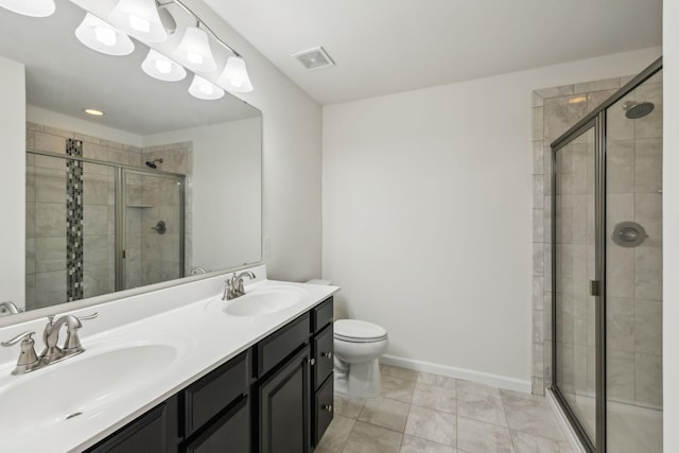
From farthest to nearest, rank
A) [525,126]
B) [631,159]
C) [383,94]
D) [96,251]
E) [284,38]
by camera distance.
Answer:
[383,94] → [525,126] → [284,38] → [631,159] → [96,251]

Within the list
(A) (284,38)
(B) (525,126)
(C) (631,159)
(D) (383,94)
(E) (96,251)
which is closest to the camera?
(E) (96,251)

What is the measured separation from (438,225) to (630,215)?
108 centimetres

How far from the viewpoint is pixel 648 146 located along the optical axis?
1274mm

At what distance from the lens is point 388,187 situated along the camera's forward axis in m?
2.39

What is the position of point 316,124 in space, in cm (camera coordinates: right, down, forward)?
(-21, -93, 255)

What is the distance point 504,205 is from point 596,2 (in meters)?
1.18

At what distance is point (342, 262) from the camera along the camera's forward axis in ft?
8.45

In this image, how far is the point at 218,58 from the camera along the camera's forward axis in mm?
1537

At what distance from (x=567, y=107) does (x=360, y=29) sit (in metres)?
1.53

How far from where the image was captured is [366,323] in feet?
7.13

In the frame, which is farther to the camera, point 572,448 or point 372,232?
point 372,232

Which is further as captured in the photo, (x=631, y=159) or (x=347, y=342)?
(x=347, y=342)

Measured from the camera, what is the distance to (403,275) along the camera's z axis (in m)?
2.37

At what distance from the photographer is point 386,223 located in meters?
2.41

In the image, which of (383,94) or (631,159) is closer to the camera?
(631,159)

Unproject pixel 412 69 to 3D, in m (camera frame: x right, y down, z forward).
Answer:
(0.53, -1.14, 2.04)

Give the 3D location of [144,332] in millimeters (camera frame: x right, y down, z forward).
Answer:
(-689, 375, 990)

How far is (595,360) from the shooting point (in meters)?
1.46

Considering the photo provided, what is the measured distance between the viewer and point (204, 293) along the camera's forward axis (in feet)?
4.66

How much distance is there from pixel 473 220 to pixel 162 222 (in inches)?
80.4

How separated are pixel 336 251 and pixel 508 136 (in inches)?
64.9

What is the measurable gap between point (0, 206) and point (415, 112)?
238 centimetres
